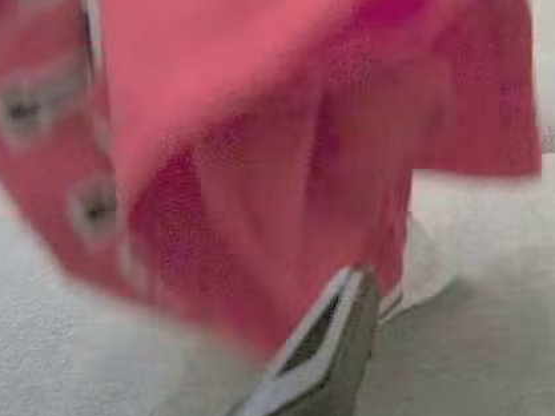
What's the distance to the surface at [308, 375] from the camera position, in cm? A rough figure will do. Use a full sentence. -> Looking through the camera, the surface at [308, 375] is about 9 centimeters away.
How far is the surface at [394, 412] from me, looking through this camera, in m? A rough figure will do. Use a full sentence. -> The estimated depth of the surface at [394, 412] from the camera is 0.25 meters.
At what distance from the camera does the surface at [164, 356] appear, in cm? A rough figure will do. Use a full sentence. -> From the viewpoint of this photo, the surface at [164, 356] is 32 centimeters away.
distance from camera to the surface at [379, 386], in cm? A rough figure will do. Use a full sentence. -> Looking through the camera, the surface at [379, 386] is about 26 centimeters away.
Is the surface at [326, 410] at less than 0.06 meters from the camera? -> No
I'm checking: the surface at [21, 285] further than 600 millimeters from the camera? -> No
